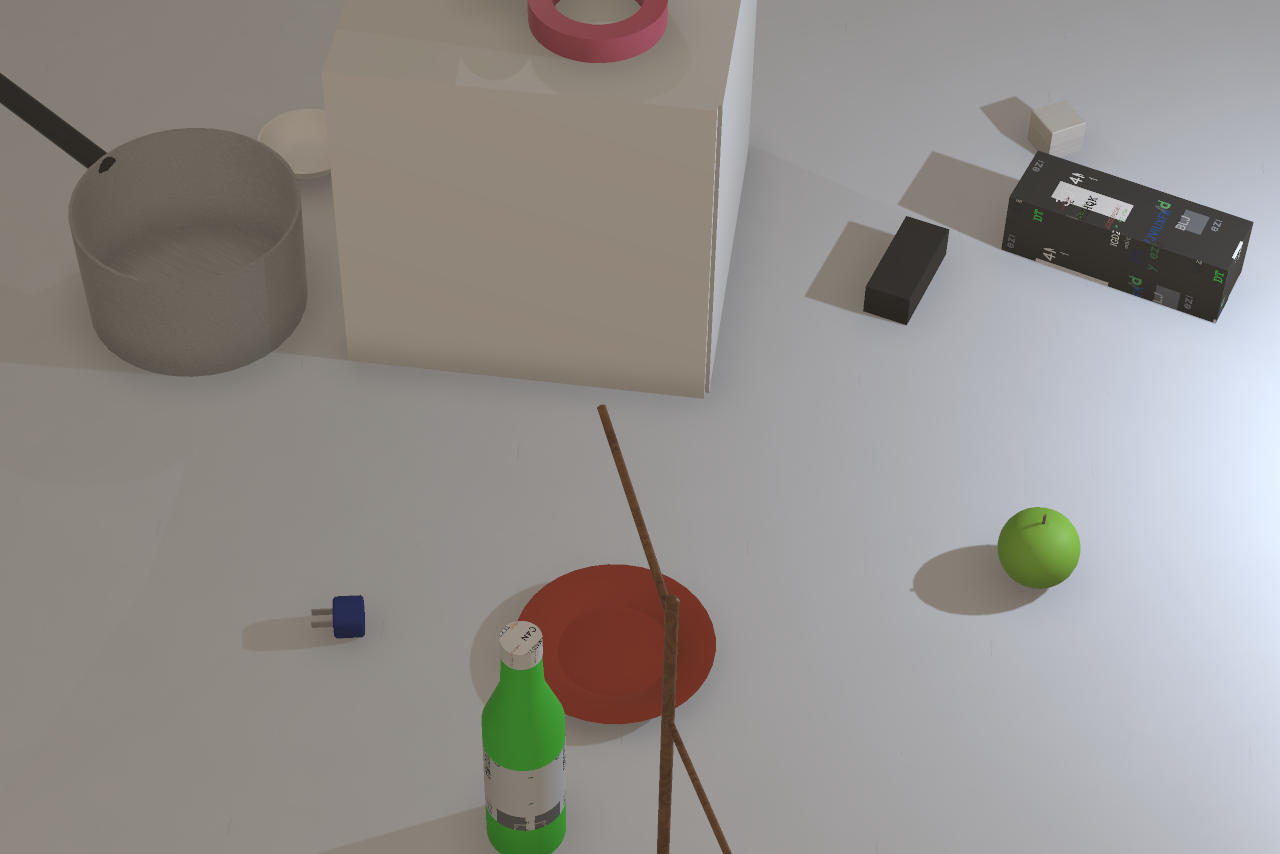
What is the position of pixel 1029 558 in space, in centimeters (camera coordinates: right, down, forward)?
(31.2, 10.5, 215.9)

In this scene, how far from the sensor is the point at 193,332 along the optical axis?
230.7 centimetres

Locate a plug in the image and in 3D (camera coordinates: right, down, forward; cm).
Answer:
[344,617], at (-23.4, 15.1, 213.6)

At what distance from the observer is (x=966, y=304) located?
7.949 ft

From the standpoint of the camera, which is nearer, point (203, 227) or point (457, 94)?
point (457, 94)

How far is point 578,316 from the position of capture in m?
2.286

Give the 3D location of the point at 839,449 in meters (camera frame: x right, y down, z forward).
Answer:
(0.171, 0.019, 2.301)

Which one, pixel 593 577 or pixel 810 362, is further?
pixel 810 362

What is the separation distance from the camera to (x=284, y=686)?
6.959 feet

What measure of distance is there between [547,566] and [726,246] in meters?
0.353

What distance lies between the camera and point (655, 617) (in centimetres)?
216.8

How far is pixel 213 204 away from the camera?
2.457 metres

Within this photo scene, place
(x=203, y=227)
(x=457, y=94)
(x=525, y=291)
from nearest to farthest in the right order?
(x=457, y=94) < (x=525, y=291) < (x=203, y=227)

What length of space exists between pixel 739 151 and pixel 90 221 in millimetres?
580

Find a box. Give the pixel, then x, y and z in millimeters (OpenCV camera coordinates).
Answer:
[1126, 236], at (432, -169, 2390)

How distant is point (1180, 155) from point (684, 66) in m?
0.644

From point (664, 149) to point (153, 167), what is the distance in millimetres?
534

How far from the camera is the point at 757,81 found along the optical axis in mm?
2629

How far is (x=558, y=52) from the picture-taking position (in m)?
2.140
